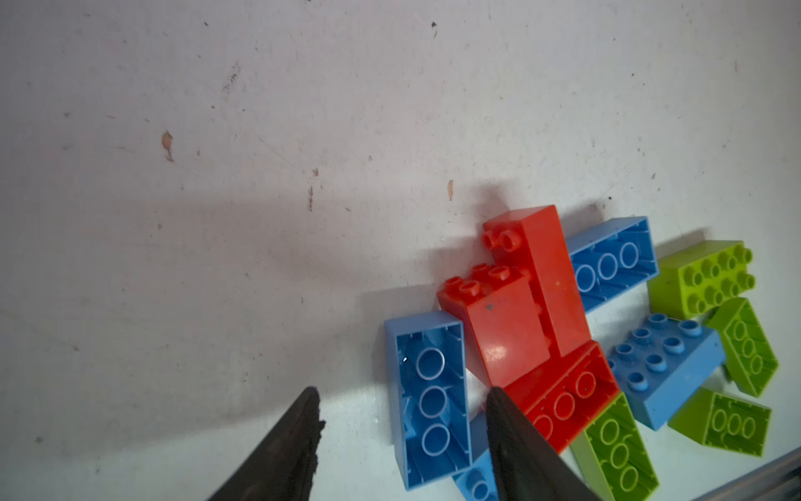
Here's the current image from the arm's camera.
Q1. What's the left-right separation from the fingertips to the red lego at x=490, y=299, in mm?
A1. right: 38 mm

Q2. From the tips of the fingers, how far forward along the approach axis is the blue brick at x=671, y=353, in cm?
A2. 5 cm

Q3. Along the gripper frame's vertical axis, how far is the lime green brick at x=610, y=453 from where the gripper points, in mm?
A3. down: 75 mm

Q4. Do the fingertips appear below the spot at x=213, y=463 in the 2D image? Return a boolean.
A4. false

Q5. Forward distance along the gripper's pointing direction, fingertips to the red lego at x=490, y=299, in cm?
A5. 3 cm

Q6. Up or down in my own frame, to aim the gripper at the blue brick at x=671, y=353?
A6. down

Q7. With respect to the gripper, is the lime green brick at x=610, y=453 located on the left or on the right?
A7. right

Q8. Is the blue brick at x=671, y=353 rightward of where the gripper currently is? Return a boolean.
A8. true

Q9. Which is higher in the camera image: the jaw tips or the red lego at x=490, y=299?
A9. the red lego at x=490, y=299

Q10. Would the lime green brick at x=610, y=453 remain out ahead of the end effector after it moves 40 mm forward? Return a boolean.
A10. false

